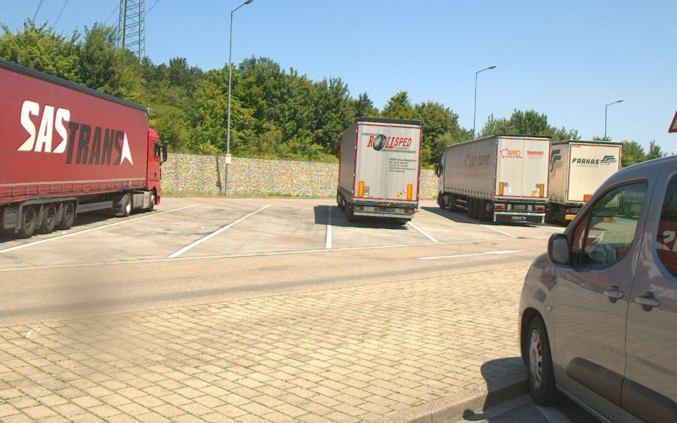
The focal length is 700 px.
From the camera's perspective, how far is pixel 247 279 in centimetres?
1174

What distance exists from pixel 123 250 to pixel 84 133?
6209 mm

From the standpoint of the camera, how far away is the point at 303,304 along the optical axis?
8.48 metres

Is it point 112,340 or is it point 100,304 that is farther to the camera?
point 100,304

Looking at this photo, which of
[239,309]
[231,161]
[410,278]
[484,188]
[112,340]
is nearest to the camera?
[112,340]

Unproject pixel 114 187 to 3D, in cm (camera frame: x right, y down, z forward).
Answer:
(-769, -78, 2404)

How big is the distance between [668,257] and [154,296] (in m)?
7.46

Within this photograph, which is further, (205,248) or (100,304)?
(205,248)

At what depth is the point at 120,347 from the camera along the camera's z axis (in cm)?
613

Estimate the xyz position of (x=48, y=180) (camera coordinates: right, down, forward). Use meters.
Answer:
(-7.64, -0.79, 18.50)

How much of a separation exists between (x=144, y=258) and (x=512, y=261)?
26.6ft

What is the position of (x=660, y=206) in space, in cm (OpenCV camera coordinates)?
(173, -3, 374)

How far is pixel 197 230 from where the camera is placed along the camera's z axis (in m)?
22.1

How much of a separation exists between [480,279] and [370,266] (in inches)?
125

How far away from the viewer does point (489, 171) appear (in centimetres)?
3296

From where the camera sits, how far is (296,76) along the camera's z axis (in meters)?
61.3

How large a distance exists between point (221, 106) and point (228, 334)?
46.2 meters

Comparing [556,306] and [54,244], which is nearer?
[556,306]

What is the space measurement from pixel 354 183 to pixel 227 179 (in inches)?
907

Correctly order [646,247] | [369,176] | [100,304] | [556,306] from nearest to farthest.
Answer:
[646,247] < [556,306] < [100,304] < [369,176]

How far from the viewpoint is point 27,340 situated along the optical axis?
20.6ft

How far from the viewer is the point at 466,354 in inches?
248

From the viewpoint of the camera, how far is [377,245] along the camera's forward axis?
797 inches
